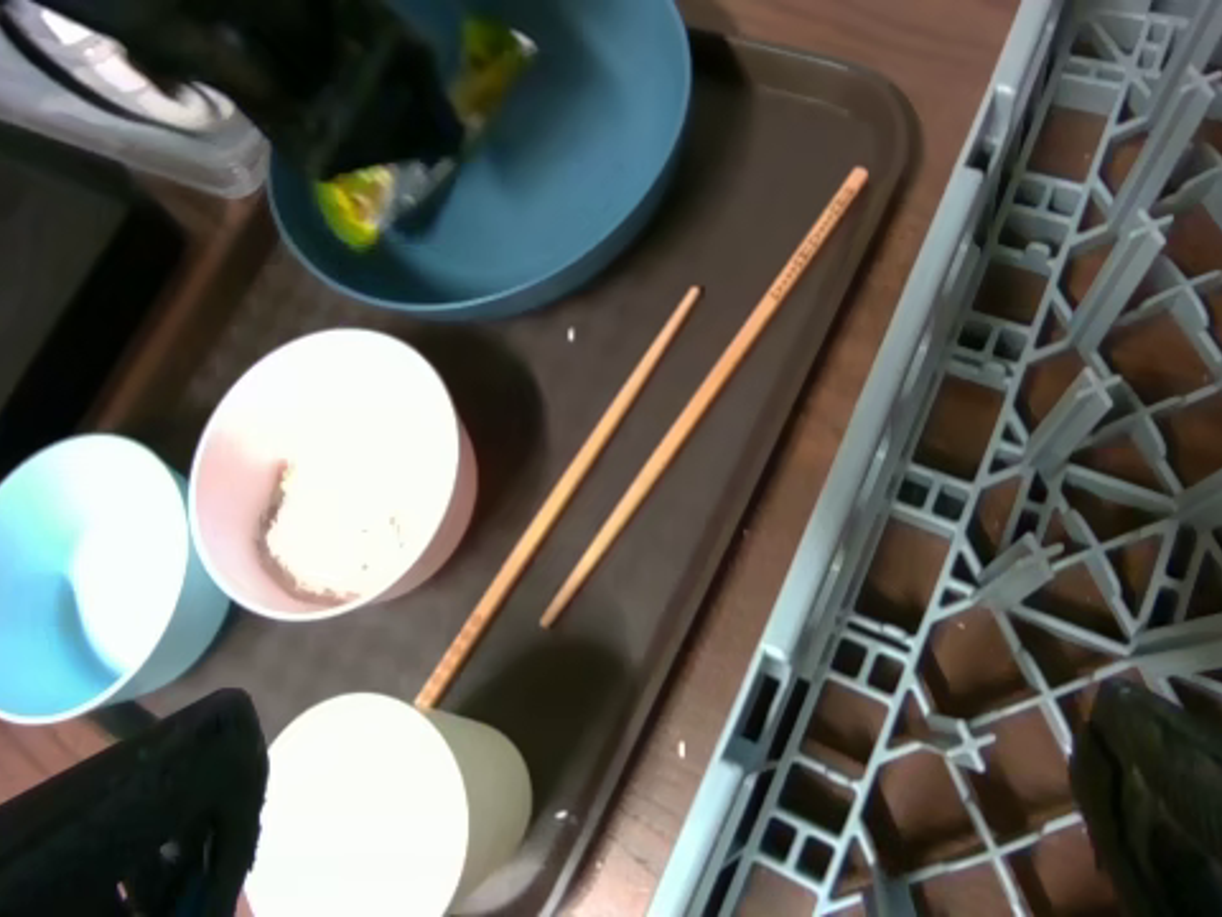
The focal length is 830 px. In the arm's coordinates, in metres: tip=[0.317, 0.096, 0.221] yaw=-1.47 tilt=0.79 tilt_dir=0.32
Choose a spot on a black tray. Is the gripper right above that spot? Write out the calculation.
Black tray: pixel (798, 115)
Spot straight below the gripper: (773, 748)
Gap right in the image ≈ 0.016 m
Gap up in the image ≈ 0.278 m
Image right, in the arm's axes = (cos(yaw), sin(yaw)) = (cos(-1.47), sin(-1.47)) = (0.101, -0.995)
Image up, in the arm's axes = (-sin(yaw), cos(yaw)) = (0.995, 0.101)
Move = gap right * image right + gap up * image up = 0.016 * (0.101, -0.995) + 0.278 * (0.995, 0.101) = (0.278, 0.012) m
Goal = tip + move = (0.317, 0.096) + (0.278, 0.012) = (0.595, 0.108) m
Length of the move = sqrt(0.278^2 + 0.012^2) = 0.278 m
Lined up (within 0.02 m)? 0.278 >= 0.02, so no
